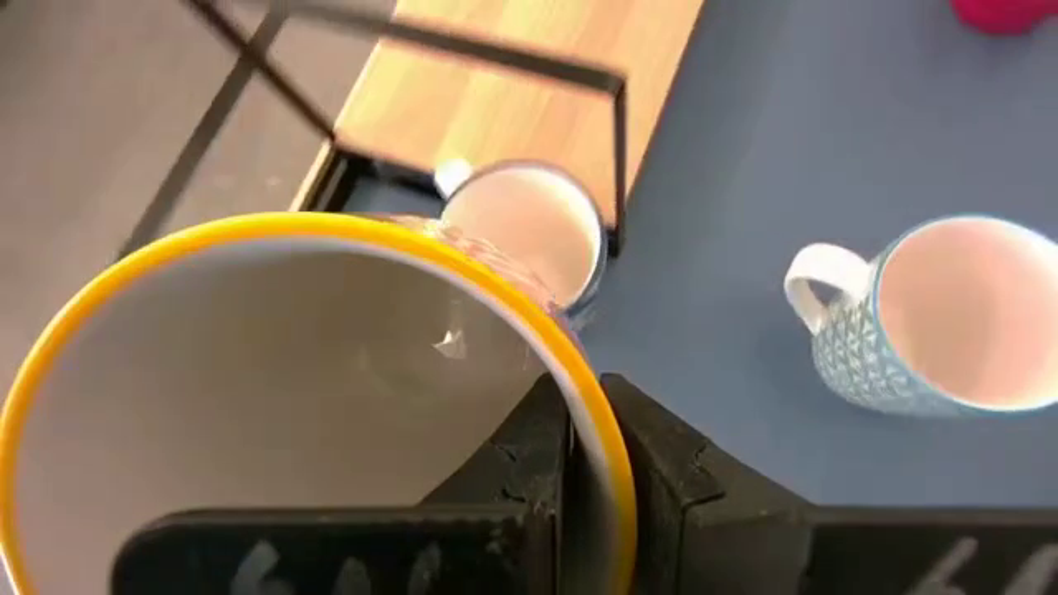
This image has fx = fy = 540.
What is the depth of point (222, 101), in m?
1.57
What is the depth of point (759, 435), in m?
0.31
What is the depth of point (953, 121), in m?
0.35
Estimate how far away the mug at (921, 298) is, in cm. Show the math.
Actual span ≈ 8.3 cm
Edges: (921, 225), (921, 415)
Span in the image = 415 - 225 = 190 px
Distance from the camera = focal length × actual span / span in the image = 540 × 8.3 / 190 = 23.6 cm
